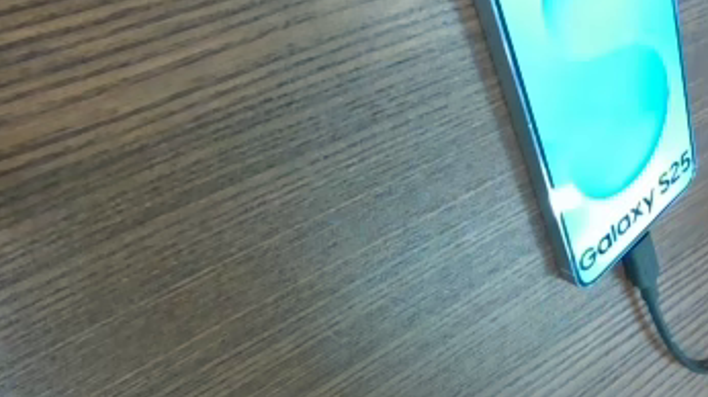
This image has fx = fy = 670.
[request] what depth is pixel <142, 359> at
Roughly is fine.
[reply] It's about 147mm away.
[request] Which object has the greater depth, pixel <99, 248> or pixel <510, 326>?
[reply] pixel <510, 326>
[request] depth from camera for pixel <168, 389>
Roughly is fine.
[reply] Somewhere near 153mm.
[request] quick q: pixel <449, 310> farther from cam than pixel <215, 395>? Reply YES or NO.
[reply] YES
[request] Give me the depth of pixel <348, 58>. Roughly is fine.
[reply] Around 158mm.
